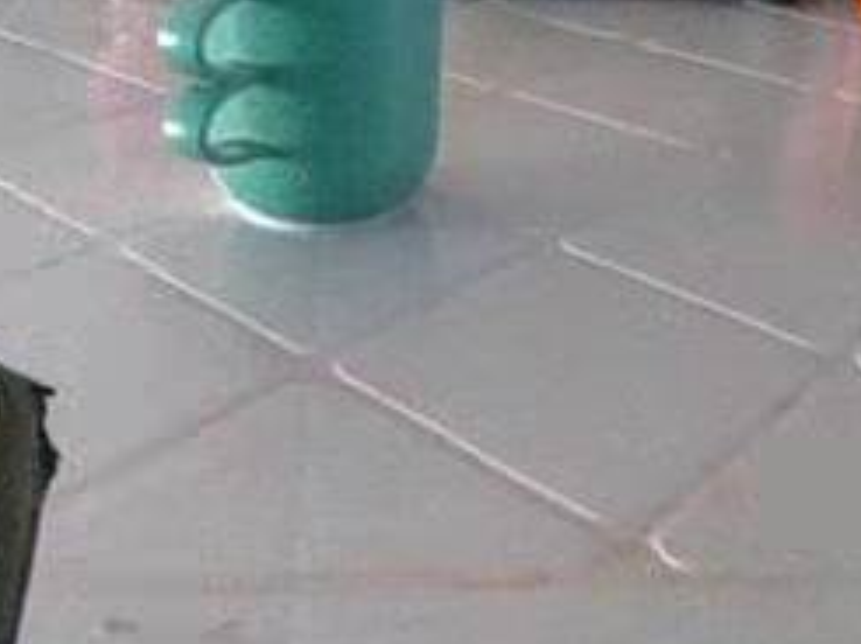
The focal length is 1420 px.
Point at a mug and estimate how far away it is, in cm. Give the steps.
Location: (316, 54)
Edges: (162, 52), (442, 52)
Size in pixels = 442 - 162 = 280 px
True size ≈ 8.8 cm
Distance = focal length · true size / size in pixels = 1420 · 8.8 / 280 = 44.6 cm
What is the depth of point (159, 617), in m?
0.276
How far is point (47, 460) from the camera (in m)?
0.106
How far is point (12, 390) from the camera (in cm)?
9.7
